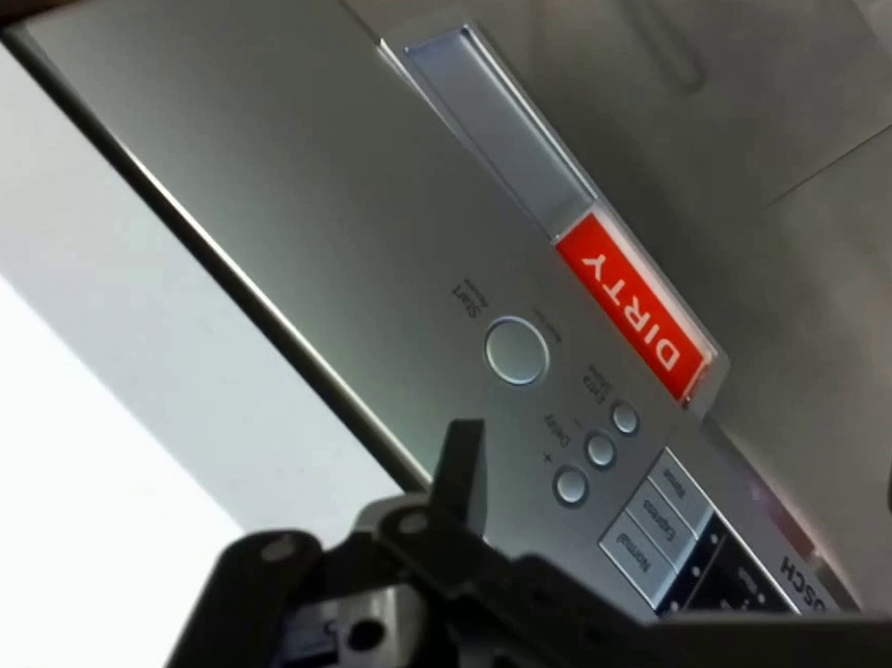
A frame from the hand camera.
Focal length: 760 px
Planning a pinch grasp on the round Start button located at (x=516, y=352): how wide is it? Report lengths in millimeters.
around 22 millimetres

From the camera's point of view, is the round Start button located at (x=516, y=352) or the red DIRTY sign located at (x=630, y=305) farther away?
the red DIRTY sign

distance camera the dark display located at (x=734, y=588)
Report lengths in millimeters.
around 255 millimetres

